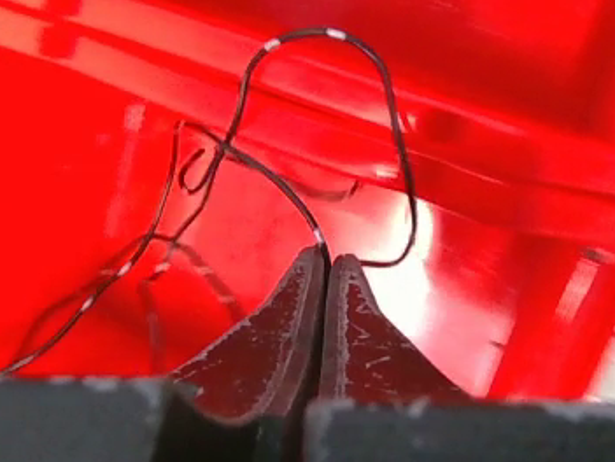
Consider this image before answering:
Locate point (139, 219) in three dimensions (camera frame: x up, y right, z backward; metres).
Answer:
(0.004, -0.058, -0.244)

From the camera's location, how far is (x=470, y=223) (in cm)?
20.7

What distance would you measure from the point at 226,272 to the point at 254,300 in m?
0.014

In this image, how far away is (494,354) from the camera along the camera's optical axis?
0.700ft

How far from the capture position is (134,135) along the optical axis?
0.235 m

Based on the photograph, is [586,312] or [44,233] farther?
[44,233]

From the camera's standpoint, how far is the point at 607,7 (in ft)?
0.599

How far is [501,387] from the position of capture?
0.642ft

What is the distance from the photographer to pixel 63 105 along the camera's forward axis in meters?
0.199

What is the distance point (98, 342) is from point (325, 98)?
149 millimetres

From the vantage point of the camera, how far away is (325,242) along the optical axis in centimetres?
21.6

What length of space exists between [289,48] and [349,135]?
22 mm

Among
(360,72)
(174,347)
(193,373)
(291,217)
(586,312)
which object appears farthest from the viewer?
(174,347)

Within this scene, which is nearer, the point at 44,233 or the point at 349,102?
the point at 349,102

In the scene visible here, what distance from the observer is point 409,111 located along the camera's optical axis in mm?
132

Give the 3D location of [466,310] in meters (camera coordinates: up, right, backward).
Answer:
(-0.025, 0.050, -0.214)

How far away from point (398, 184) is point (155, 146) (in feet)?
0.404
